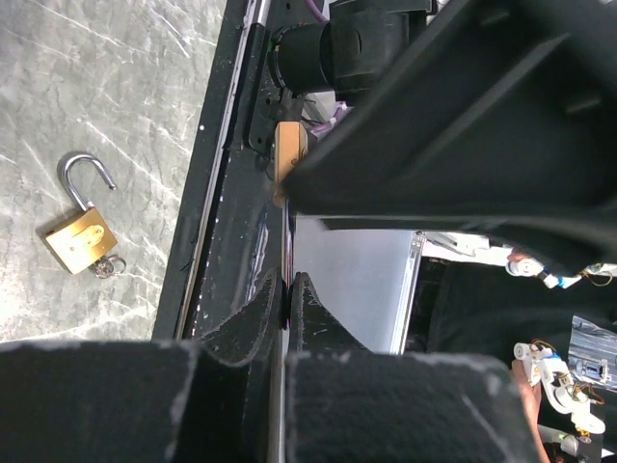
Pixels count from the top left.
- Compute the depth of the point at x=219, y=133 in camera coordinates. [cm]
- 35.4 cm
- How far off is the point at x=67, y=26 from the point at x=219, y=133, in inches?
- 5.6 in
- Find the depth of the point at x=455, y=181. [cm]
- 10.0 cm
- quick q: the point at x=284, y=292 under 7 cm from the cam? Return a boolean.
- false
